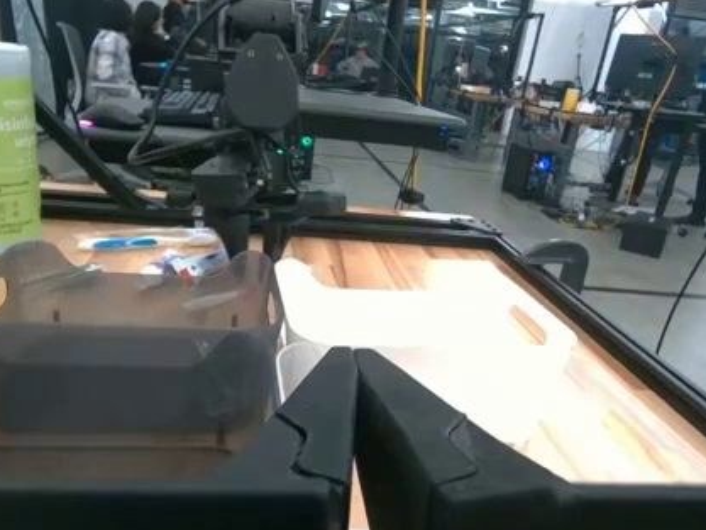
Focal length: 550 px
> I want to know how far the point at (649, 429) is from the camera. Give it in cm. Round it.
44 centimetres.
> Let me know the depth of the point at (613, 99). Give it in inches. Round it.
157 inches.
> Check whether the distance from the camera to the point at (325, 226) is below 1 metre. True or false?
True.
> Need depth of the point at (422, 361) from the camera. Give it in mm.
345 millimetres.
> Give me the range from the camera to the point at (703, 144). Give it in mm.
4008 millimetres.
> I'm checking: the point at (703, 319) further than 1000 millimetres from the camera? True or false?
True.
